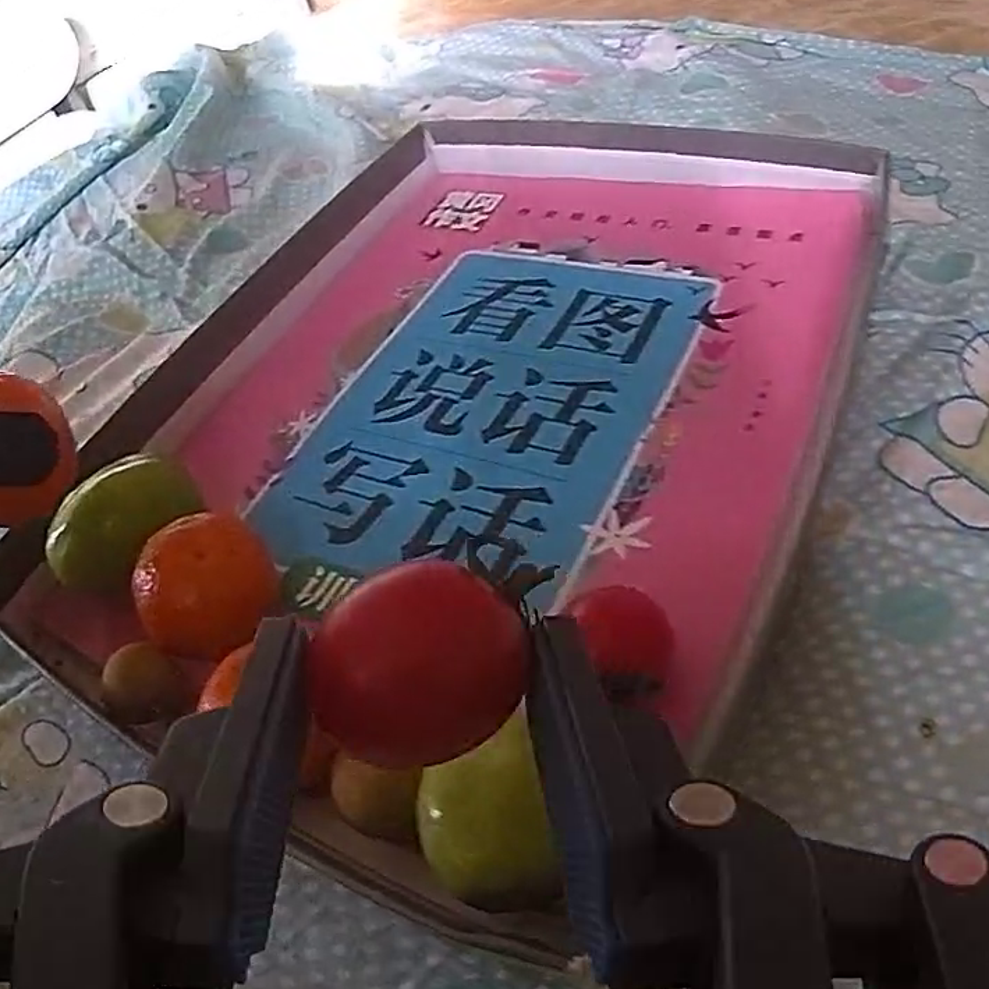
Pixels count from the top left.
(1) If this image were rotated 180 degrees, on which side of the red tomato at (415, 660) would the pink book be, right or left?
Options: left | right
Solution: left
(2) From the camera's view, can you rule out the red tomato at (415, 660) being to the left of the pink book?
Options: no | yes
Solution: no
(3) Which of the red tomato at (415, 660) or the green pear-like fruit at (484, 821) leaves more empty space between itself and the top of the image?
Options: the green pear-like fruit | the red tomato
Solution: the green pear-like fruit
(4) Which of the red tomato at (415, 660) or the pink book sits with a smaller gap to the image's upper border?
Options: the pink book | the red tomato
Solution: the pink book
